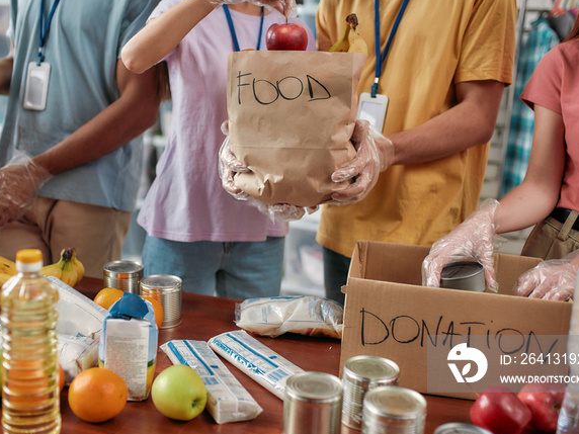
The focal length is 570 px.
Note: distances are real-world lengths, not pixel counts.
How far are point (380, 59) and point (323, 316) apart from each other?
0.69 m

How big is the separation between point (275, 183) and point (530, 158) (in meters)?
0.67

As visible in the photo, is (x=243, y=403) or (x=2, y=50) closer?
(x=243, y=403)

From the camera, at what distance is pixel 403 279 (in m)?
1.19

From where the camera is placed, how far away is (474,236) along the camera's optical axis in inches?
45.4

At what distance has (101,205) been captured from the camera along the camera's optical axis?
1.86m

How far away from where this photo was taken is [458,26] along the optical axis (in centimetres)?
141

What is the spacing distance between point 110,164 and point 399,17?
102cm

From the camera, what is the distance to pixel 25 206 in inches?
69.0

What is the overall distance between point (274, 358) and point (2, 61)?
159 centimetres

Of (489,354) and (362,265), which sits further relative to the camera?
(362,265)

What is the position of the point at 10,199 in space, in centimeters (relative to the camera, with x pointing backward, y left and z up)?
(-169, 84, 5)

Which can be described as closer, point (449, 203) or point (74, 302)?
point (74, 302)

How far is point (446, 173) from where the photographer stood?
1473mm

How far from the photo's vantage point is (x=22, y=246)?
1.82 m

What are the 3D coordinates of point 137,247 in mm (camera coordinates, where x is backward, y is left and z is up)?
(-3184, 861, -172)

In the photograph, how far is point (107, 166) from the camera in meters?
1.86

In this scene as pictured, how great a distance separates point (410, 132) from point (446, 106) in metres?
0.18

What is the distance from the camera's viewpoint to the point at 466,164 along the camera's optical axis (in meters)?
1.50

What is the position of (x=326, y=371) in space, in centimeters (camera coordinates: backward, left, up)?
(-102, -7, -28)

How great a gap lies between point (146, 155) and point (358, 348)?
7.47ft

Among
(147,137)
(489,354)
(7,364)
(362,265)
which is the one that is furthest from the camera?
(147,137)

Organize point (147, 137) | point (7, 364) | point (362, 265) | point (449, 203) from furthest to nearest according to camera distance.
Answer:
point (147, 137) → point (449, 203) → point (362, 265) → point (7, 364)
